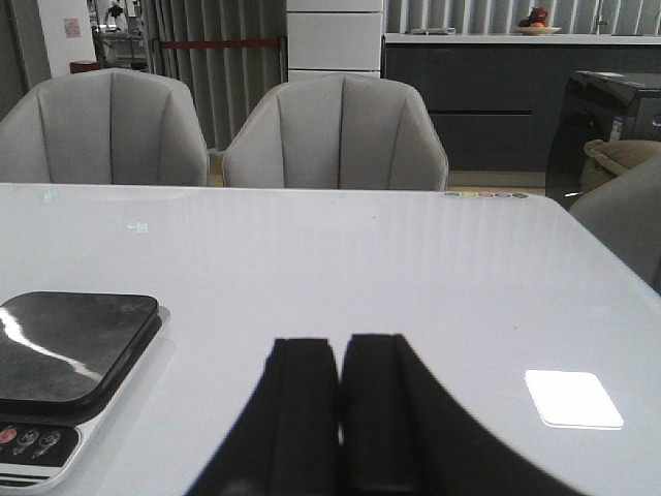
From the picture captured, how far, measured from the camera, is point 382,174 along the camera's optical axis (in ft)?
3.67

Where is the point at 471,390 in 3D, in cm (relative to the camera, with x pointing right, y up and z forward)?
(11.3, -12.1, 40.2)

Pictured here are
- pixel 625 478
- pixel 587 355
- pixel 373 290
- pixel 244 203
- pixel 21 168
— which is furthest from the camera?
pixel 21 168

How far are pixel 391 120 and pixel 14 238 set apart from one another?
740 mm

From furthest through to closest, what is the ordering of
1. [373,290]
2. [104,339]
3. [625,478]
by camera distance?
[373,290] → [104,339] → [625,478]

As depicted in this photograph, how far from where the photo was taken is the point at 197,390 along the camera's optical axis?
1.308 ft

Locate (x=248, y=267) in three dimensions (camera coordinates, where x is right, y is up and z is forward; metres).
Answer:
(-0.093, -0.037, 0.600)

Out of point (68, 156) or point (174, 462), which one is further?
point (68, 156)

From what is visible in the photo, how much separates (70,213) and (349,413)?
78.7 centimetres

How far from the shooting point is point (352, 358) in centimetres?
11.4

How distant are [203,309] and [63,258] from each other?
23.1cm

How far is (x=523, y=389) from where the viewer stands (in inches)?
15.88

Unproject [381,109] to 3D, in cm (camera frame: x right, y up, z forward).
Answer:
(11.8, 27.7, 111.2)

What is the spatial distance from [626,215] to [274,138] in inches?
27.57

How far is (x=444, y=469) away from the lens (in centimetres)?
7.1

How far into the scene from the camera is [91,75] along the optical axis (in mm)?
1172

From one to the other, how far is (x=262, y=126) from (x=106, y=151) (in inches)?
14.90

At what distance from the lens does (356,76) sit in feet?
3.82

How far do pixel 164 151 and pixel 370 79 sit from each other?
1.593 feet

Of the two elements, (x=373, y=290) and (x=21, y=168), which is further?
(x=21, y=168)

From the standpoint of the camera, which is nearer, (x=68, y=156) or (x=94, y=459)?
(x=94, y=459)

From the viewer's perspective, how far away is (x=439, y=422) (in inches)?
3.28

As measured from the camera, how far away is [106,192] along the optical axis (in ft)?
2.83
